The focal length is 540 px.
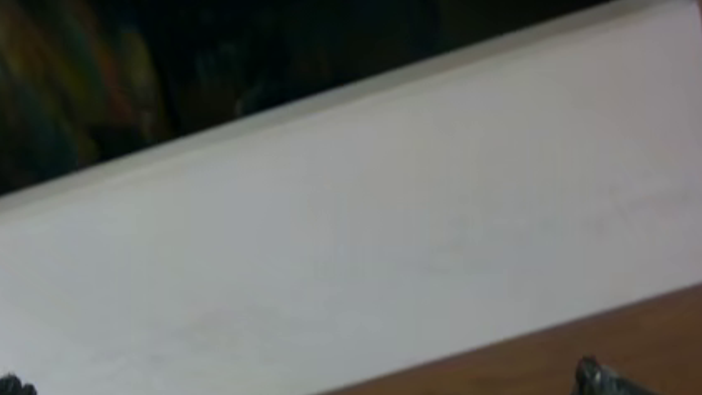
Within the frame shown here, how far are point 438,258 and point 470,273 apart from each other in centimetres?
4.6

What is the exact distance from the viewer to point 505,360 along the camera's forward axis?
68.8 cm

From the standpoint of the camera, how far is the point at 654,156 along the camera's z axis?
717 mm

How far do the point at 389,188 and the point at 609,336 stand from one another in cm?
32.4

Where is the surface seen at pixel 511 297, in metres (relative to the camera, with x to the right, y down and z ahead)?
(0.207, 0.131, 0.723)

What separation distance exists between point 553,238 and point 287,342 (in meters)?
0.365

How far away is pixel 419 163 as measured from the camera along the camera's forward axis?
680 millimetres

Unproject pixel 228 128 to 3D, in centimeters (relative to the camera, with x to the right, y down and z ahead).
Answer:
(-15.1, -8.5, 65.4)

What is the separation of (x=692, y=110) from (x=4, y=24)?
2.864ft

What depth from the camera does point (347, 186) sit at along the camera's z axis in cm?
67.3

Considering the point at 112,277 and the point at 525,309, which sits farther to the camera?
the point at 525,309

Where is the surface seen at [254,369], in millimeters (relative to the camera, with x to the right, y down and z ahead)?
(-128, 228, 694)

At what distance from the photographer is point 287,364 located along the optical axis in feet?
2.293

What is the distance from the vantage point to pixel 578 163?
2.315 feet

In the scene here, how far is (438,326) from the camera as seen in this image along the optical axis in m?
0.717

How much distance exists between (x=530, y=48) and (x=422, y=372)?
421 mm

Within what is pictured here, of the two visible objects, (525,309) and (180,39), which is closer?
(180,39)

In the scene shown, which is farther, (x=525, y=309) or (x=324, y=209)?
(x=525, y=309)

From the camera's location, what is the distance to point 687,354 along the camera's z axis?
2.043 feet

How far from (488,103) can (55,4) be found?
22.10 inches

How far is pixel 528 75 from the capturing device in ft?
2.234
